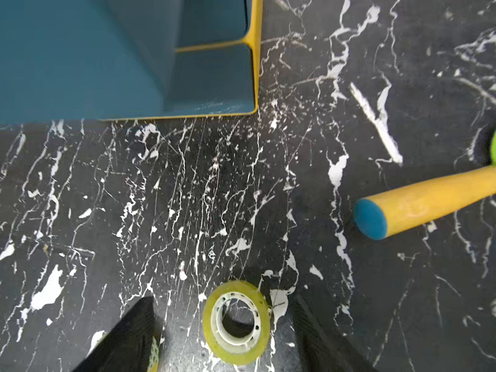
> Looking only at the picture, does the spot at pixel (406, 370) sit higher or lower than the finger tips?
Lower.
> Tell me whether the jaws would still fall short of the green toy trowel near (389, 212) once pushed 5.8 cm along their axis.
No.
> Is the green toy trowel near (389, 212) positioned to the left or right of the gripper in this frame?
right
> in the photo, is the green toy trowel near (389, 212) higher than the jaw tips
Yes.
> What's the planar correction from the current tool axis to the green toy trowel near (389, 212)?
9.7 cm to the right, 2.1 cm up.
